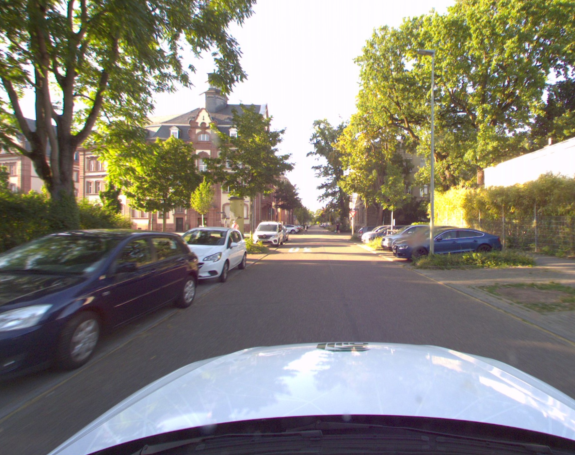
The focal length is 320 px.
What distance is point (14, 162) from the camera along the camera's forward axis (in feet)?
236

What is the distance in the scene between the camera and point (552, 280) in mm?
7169

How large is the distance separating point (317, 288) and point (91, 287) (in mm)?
4746

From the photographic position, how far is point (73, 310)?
382 cm

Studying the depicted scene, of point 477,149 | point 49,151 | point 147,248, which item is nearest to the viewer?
point 147,248

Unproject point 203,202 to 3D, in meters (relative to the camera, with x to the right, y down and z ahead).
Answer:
(-7.20, -2.22, 29.78)

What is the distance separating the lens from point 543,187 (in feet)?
40.8

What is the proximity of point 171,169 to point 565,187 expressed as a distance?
32200 millimetres

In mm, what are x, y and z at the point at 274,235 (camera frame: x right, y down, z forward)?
(-771, 518, 22691)

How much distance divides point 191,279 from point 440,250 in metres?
10.2

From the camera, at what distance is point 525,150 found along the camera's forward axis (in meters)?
23.2

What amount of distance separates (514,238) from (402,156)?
41745 mm

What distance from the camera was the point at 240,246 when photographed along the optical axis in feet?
36.1

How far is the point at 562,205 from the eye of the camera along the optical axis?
458 inches

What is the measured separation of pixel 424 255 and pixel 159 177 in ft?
97.1

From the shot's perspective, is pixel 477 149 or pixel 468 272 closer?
pixel 468 272

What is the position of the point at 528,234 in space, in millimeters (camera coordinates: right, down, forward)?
(11833, 357, 13845)

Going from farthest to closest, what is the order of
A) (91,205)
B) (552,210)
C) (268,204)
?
1. (268,204)
2. (91,205)
3. (552,210)

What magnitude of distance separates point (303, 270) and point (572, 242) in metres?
11.3

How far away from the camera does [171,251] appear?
651 cm

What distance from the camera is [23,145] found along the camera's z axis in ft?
55.3

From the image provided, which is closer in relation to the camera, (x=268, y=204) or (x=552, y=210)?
(x=552, y=210)

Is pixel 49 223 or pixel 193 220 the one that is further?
pixel 193 220
